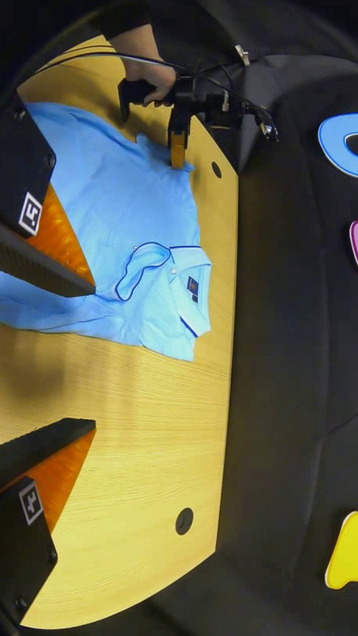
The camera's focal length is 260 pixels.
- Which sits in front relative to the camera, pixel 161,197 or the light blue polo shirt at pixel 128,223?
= light blue polo shirt at pixel 128,223
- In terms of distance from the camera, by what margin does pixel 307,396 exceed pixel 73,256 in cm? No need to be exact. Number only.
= 23
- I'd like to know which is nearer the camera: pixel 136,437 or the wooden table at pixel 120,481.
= wooden table at pixel 120,481
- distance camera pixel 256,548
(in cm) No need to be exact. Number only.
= 30
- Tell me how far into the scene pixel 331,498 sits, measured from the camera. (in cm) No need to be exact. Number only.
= 24
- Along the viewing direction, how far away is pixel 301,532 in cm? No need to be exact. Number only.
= 25
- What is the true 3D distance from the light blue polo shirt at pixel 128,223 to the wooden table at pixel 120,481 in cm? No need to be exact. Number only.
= 33
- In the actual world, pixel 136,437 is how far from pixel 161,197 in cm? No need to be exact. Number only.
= 38
